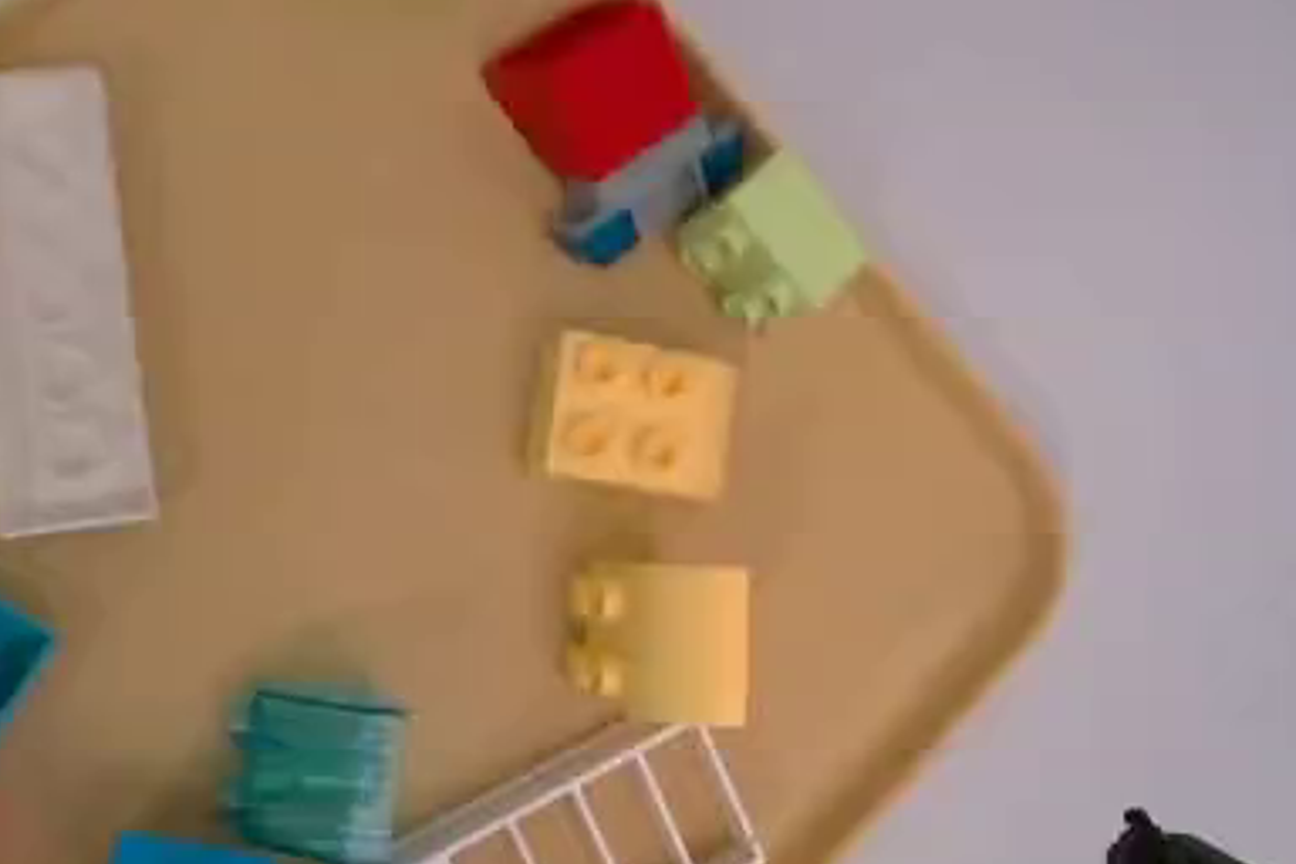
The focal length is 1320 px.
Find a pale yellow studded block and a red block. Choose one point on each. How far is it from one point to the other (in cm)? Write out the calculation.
Pale yellow studded block: at (629, 416), depth ≈ 29.4 cm
Red block: at (592, 89), depth ≈ 29.2 cm
Gap in the image plane ≈ 7.3 cm
Depth gap = 29.4 − 29.2 = 0.2 cm
Straight-line distance = √(gap in the image plane² + depth gap²) = √(7.3² + 0.2²) = 7.3 cm
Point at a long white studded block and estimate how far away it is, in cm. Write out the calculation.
Location: (65, 443)
Edge pixels: (18, 71), (77, 529)
Apparent size = √((77 − 18)² + (529 − 71)²) = 462 px
Real size ≈ 9.7 cm
Distance = focal length × real size / apparent size = 1320 × 9.7 / 462 = 27.7 cm
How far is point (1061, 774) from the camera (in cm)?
33.2
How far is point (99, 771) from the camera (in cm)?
27.9
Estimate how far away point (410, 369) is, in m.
0.301
